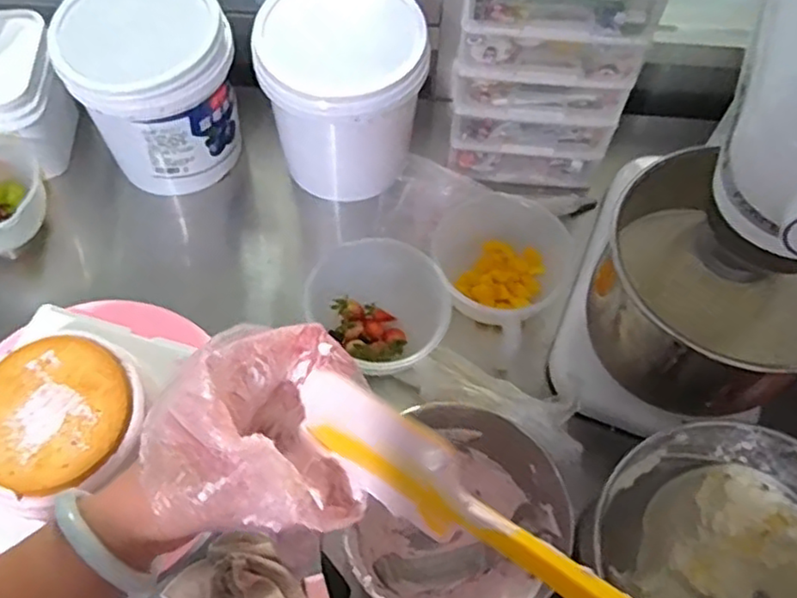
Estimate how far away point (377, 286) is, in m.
0.720
